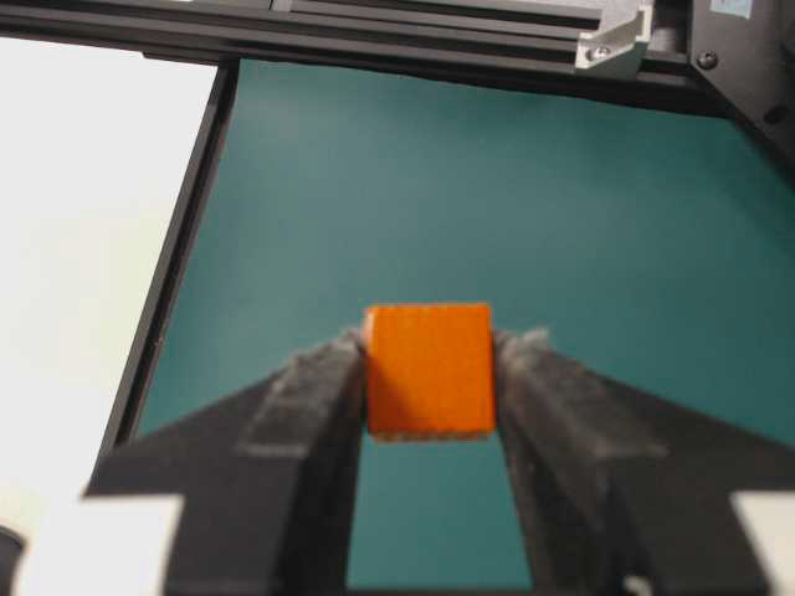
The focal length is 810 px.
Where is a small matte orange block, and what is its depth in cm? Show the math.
Position in the image: (429, 350)
Edge pixels: (426, 306), (432, 438)
Span in pixels = √((432 - 426)² + (438 - 306)²) = 132 px
Physical span ≈ 2.3 cm
Depth = focal length × physical span / span in pixels = 810 × 2.3 / 132 = 14.1 cm
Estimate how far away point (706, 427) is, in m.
0.09
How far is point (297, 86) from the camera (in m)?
0.39
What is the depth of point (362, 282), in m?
0.35
